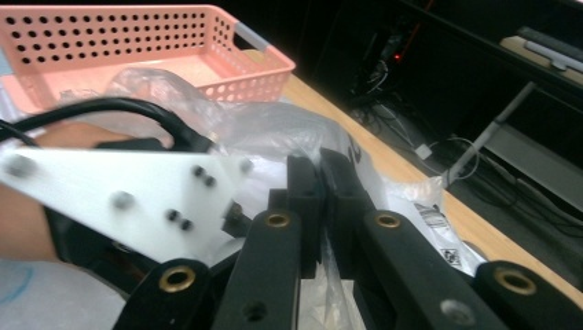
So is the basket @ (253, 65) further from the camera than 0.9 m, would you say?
No
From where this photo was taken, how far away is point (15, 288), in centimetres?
21.7
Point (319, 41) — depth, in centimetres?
143.3
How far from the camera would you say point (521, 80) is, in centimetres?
126.2
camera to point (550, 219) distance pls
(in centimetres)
155.0
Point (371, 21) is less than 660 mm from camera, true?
No
